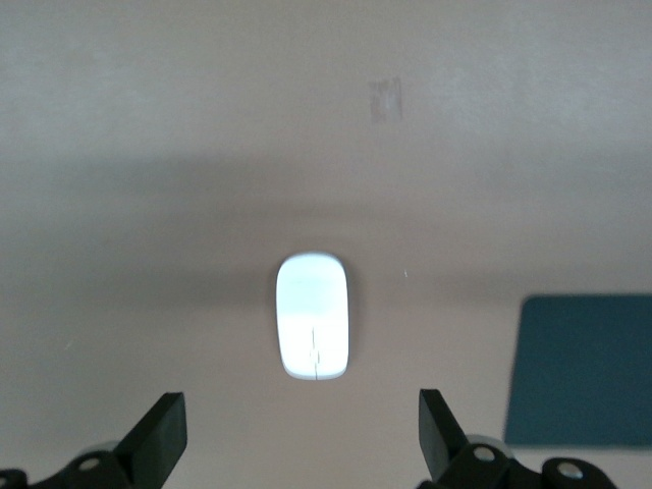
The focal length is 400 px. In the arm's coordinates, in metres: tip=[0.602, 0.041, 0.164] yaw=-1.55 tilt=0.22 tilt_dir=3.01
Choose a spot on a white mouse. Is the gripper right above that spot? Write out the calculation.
White mouse: pixel (311, 280)
Spot straight below the gripper: (322, 265)
Gap right in the picture ≈ -0.010 m
Gap up in the picture ≈ -0.013 m
Picture right, in the arm's axes = (cos(yaw), sin(yaw)) = (cos(-1.55), sin(-1.55)) = (0.021, -1.000)
Picture up, in the arm's axes = (-sin(yaw), cos(yaw)) = (1.000, 0.021)
Move = gap right · picture right + gap up · picture up = -0.010 · (0.021, -1.000) + (-0.013) · (1.000, 0.021) = (-0.013, 0.010) m
New position = tip + move = (0.602, 0.041) + (-0.013, 0.010) = (0.589, 0.051) m
Length of the move = √((-0.013)² + 0.010²) = 0.016 m
Lined up (within 0.02 m)? 0.016 < 0.02, so yes
